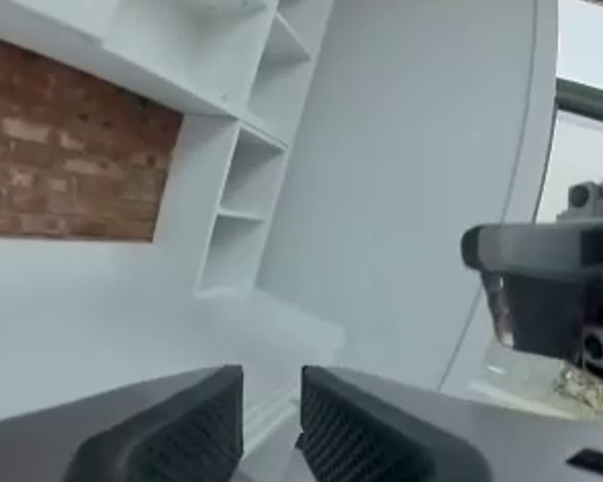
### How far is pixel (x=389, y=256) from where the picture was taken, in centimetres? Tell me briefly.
Depth: 117.0 cm.

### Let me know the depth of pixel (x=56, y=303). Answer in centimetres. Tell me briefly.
I'd say 50.9 cm.

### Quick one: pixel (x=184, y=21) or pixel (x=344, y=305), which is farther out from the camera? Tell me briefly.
Looks like pixel (x=344, y=305).

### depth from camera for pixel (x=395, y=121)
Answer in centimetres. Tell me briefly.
Somewhere near 116.1 cm.

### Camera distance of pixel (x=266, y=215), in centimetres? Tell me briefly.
About 102.7 cm from the camera.

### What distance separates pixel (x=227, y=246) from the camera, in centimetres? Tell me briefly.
108.1 cm, roughly.

